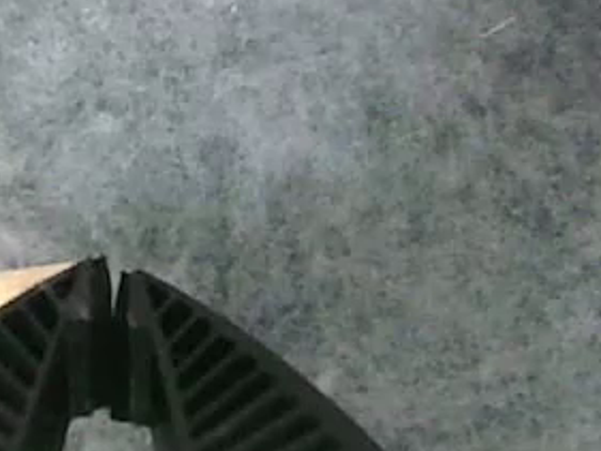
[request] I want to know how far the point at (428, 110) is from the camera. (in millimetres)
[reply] That's 138 mm.
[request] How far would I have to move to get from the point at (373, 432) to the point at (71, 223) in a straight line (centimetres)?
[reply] That's roughly 5.1 cm.
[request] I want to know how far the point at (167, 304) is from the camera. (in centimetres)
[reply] Approximately 11.7 cm.
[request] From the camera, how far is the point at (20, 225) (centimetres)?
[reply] 13.3 cm or so.
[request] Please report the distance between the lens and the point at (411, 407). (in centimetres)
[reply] Roughly 13.9 cm.
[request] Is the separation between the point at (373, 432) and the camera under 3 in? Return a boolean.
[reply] false
